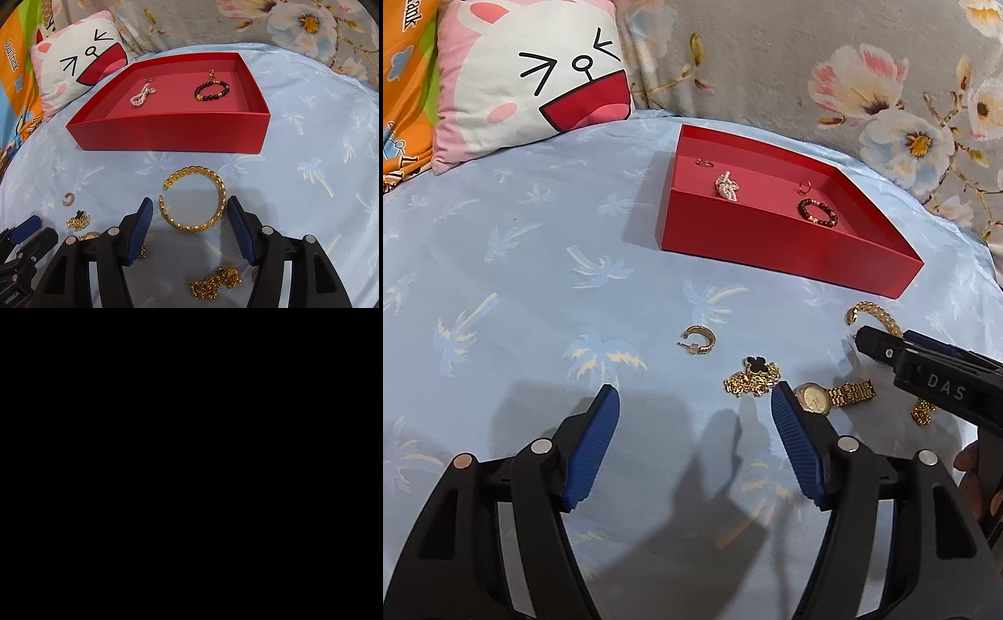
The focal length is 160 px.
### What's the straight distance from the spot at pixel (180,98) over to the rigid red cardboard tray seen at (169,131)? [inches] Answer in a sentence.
The real-world distance between the spot at pixel (180,98) and the rigid red cardboard tray seen at (169,131) is approximately 4.8 inches.

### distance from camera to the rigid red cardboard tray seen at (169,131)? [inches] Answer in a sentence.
The rigid red cardboard tray seen at (169,131) appears at a camera distance of 5.7 inches.

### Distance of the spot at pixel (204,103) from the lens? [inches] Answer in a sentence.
The distance between the lens and the spot at pixel (204,103) is 8.9 inches.

